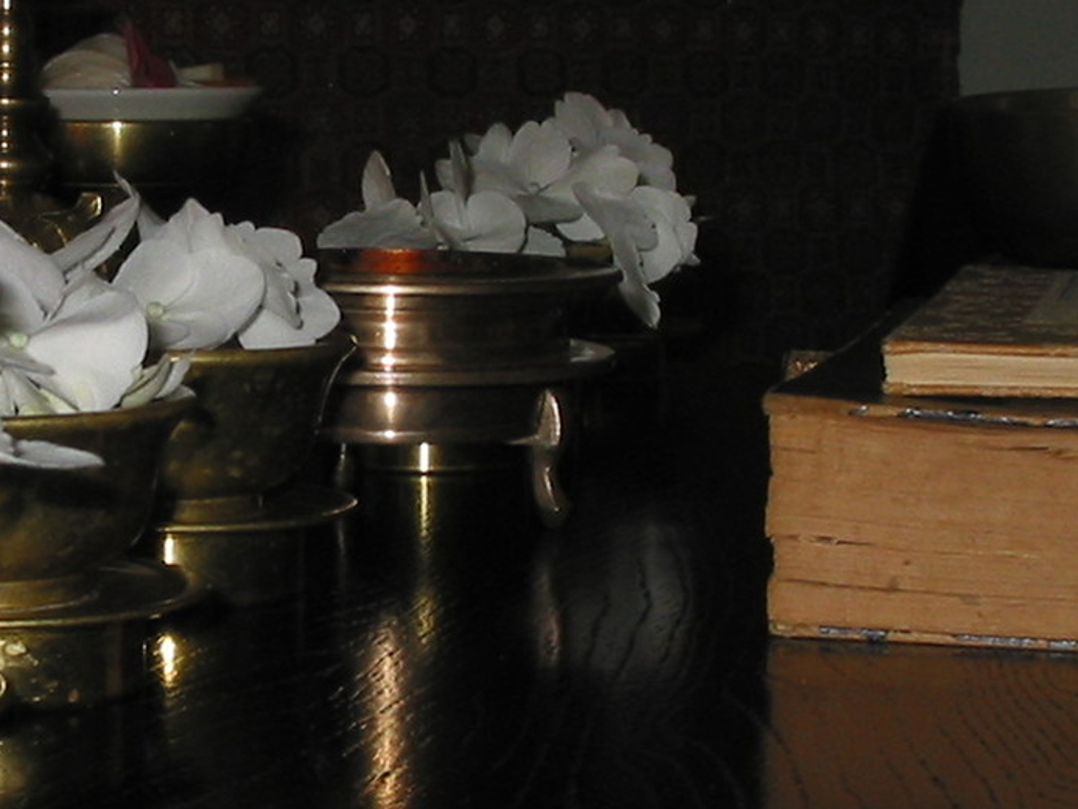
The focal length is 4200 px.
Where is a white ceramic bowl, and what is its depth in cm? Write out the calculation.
Location: (153, 103)
Opposite edges: (52, 106), (263, 91)
Size in the image = sqrt((263 - 52)^2 + (106 - 91)^2) = 212 px
Actual size: about 9.6 cm
Depth = focal length * actual size / size in the image = 4200 * 9.6 / 212 = 190.2 cm
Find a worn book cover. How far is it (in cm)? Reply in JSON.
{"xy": [1075, 514], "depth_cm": 115.8}
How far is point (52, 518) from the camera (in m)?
1.042
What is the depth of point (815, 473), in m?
1.180
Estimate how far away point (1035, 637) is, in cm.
116.9
